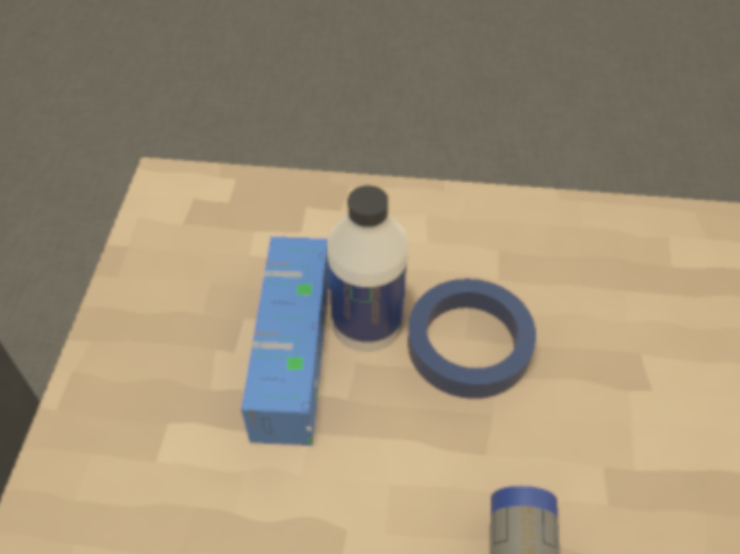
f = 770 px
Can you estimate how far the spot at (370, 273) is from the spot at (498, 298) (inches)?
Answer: 6 in.
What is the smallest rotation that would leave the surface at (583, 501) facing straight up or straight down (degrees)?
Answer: 0 deg.
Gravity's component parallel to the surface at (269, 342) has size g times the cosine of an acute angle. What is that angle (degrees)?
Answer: 90 deg.
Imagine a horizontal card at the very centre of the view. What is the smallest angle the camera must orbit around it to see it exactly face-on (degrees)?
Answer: 38 deg.
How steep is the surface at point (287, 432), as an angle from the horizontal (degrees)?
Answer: 90 deg.
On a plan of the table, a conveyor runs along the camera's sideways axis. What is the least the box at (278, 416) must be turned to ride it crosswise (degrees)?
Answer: 2 deg.
